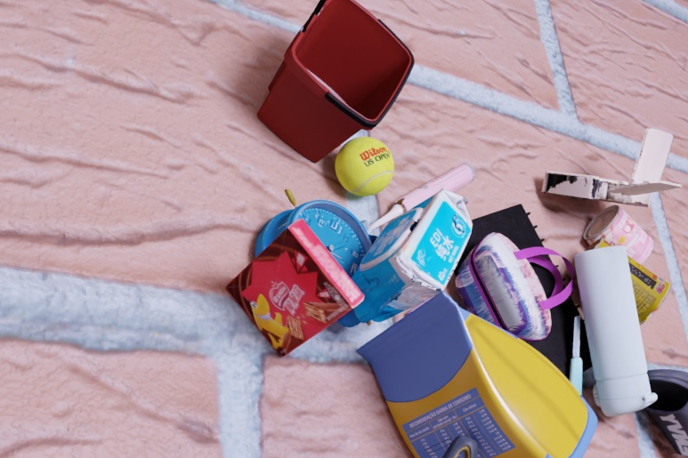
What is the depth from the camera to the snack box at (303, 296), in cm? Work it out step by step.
Edges: (251, 322), (334, 256)
Physical span across the view ~ 9.6 cm
Span in pixels = sqrt((334 - 251)**2 + (322 - 256)**2) = 106 px
Focal length ~ 820 px
Depth = focal length * physical span / span in pixels = 820 * 9.6 / 106 = 74.3 cm
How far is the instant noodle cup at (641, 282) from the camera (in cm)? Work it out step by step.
Edges: (600, 241), (649, 316)
Physical span across the view ~ 12.0 cm
Span in pixels = sqrt((649 - 600)**2 + (316 - 241)**2) = 90 px
Depth = focal length * physical span / span in pixels = 820 * 12.0 / 90 = 109.3 cm
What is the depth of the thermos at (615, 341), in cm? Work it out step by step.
Edges: (594, 248), (629, 412)
Physical span across the view ~ 20.8 cm
Span in pixels = sqrt((629 - 594)**2 + (412 - 248)**2) = 168 px
Depth = focal length * physical span / span in pixels = 820 * 20.8 / 168 = 101.5 cm
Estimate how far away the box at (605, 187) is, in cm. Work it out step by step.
Edges: (542, 192), (672, 136)
Physical span across the view ~ 19.2 cm
Span in pixels = sqrt((672 - 542)**2 + (192 - 136)**2) = 142 px
Depth = focal length * physical span / span in pixels = 820 * 19.2 / 142 = 110.9 cm
